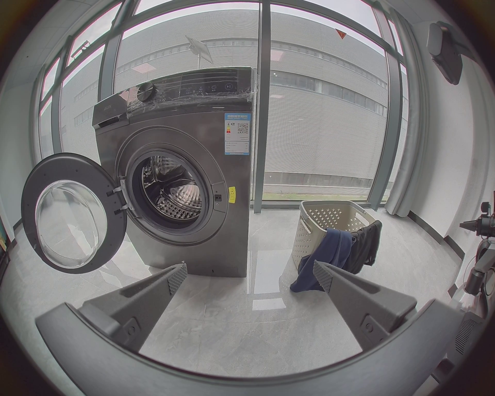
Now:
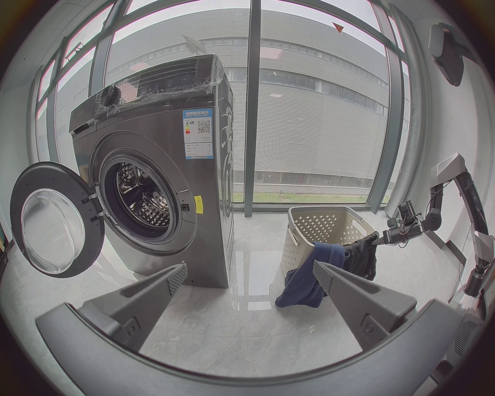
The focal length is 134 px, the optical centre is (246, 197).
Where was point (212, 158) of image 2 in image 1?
[248, 155]
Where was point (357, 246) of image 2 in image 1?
[361, 233]
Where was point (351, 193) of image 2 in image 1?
[351, 193]
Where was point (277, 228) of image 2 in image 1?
[285, 223]
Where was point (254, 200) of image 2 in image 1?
[263, 198]
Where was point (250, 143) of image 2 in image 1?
[261, 143]
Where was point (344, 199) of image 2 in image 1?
[345, 198]
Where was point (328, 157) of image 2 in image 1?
[331, 157]
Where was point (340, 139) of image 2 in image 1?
[342, 140]
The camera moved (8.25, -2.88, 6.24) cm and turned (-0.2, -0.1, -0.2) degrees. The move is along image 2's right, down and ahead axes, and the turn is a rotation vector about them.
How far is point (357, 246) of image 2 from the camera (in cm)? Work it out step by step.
In image 1: (361, 233)
Lens distortion: too large to triangulate
Depth by eye ≈ 40.0 cm
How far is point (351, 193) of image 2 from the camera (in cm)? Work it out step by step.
In image 1: (351, 193)
Lens distortion: too large to triangulate
Depth by eye ≈ 126.7 cm
